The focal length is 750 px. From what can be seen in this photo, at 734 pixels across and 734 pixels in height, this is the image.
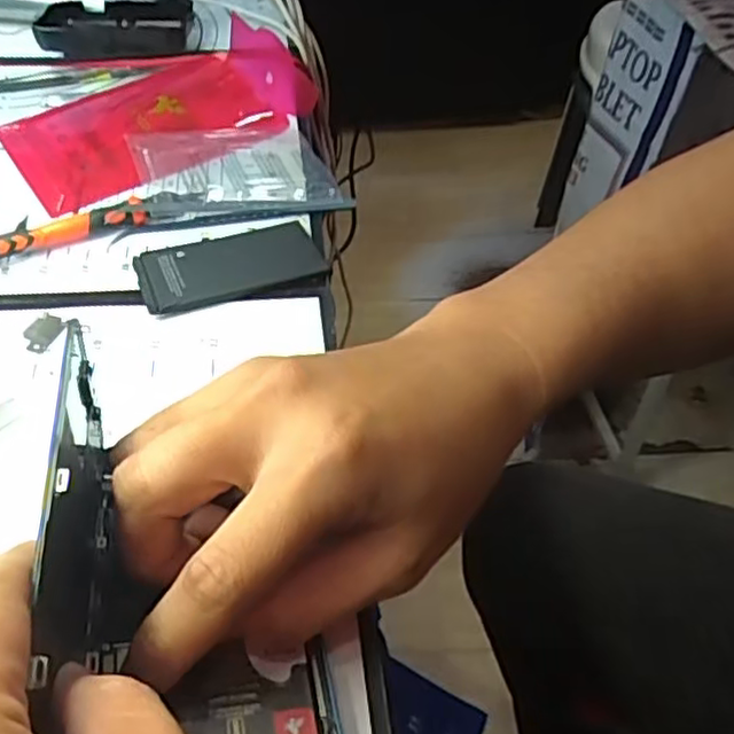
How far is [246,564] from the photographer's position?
0.623 ft

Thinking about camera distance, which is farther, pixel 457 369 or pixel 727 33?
pixel 727 33

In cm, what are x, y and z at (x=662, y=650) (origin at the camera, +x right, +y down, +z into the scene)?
(18.1, 18.1, 53.3)

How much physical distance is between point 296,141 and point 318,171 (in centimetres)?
4.4

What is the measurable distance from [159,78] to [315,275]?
0.205m

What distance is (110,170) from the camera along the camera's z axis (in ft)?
1.310

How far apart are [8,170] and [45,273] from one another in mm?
92

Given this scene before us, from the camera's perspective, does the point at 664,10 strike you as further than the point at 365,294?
No

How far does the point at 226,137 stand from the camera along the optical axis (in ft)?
1.369

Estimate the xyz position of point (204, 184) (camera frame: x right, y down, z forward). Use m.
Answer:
(-0.088, -0.097, 0.383)

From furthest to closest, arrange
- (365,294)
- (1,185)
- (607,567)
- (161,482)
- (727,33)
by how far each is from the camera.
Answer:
(365,294) → (727,33) → (607,567) → (1,185) → (161,482)

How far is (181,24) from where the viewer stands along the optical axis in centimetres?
50.5

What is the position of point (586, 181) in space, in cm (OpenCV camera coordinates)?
(25.2, -22.6, 96.7)

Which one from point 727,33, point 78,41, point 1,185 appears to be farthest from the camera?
point 727,33

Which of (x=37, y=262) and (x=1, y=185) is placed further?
(x=1, y=185)

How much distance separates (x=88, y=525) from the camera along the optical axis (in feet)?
0.787

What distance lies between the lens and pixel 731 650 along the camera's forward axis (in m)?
0.505

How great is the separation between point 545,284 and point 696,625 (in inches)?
12.92

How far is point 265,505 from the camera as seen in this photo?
0.194 meters

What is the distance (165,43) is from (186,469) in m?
0.408

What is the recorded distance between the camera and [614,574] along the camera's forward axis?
1.820 ft

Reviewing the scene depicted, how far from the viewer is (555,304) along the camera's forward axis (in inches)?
11.00

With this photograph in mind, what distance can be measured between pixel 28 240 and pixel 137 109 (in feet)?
0.436
